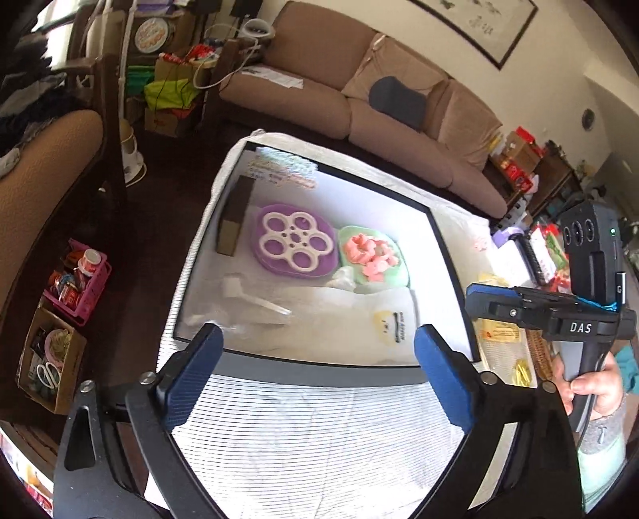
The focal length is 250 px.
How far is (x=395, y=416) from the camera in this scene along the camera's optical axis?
0.899ft

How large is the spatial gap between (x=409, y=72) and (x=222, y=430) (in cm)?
174.5

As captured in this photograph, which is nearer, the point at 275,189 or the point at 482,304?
the point at 482,304

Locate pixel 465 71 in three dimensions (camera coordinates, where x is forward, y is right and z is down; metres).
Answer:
(1.242, 1.146, -1.447)

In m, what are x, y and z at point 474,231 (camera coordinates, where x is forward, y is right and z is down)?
(0.712, 0.531, -0.090)

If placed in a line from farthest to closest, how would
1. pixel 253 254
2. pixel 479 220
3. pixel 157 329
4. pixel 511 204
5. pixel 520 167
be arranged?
pixel 520 167
pixel 511 204
pixel 479 220
pixel 157 329
pixel 253 254

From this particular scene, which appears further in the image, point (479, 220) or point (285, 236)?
point (479, 220)

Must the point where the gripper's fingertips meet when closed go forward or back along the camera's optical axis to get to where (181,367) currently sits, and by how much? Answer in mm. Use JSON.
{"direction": "back", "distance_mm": 60}

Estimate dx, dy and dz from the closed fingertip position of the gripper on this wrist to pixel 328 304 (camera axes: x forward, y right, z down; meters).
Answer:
(0.147, 0.012, 0.018)

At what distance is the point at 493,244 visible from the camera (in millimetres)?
696

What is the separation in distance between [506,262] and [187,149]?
142.0 cm

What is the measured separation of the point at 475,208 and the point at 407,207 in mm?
1279

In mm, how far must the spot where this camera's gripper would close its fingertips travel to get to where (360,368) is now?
81

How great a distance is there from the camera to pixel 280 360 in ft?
0.533

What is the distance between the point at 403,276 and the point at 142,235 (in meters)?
0.813

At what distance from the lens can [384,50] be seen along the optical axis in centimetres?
103.3

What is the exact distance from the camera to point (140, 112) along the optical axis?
0.937 m

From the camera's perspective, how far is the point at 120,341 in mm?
490

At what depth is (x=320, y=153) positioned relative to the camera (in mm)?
583

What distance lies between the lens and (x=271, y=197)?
1.265 ft

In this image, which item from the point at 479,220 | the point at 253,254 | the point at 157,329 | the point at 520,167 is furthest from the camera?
the point at 520,167

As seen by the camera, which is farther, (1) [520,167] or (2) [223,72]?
(1) [520,167]

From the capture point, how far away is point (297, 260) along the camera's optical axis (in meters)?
0.348

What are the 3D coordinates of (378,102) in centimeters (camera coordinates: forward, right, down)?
(116.9, 34.6, -88.0)

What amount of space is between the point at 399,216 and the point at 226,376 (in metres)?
0.369

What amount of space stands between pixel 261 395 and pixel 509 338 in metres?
0.554

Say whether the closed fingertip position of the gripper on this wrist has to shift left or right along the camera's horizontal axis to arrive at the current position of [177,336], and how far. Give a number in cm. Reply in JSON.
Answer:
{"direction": "left", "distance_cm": 9.6}
